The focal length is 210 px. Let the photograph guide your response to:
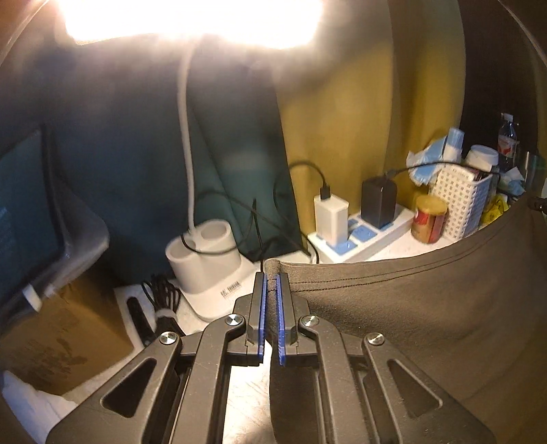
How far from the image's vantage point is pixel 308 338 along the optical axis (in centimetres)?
7.1

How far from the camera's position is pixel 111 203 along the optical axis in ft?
0.615

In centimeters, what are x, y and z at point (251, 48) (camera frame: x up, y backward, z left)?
(17.6, -15.2, 2.1)

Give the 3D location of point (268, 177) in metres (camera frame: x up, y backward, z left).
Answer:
(0.060, -0.255, 0.005)

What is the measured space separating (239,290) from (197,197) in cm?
12.3

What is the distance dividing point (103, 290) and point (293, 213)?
291 millimetres

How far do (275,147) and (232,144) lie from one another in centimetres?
5.1

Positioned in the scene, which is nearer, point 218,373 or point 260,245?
point 218,373

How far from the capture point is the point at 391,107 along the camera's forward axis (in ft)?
0.677

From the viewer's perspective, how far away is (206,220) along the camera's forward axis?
25.6 cm

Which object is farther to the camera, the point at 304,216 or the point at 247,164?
the point at 304,216

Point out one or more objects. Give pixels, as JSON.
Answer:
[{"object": "brown garment", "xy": [427, 307]}]

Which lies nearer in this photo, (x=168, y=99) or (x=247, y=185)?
(x=168, y=99)

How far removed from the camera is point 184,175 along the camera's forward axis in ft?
0.675

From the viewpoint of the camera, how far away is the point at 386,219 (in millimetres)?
281

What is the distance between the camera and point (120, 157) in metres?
0.165

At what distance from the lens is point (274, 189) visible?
0.267 metres

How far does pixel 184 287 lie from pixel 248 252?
4.27 inches
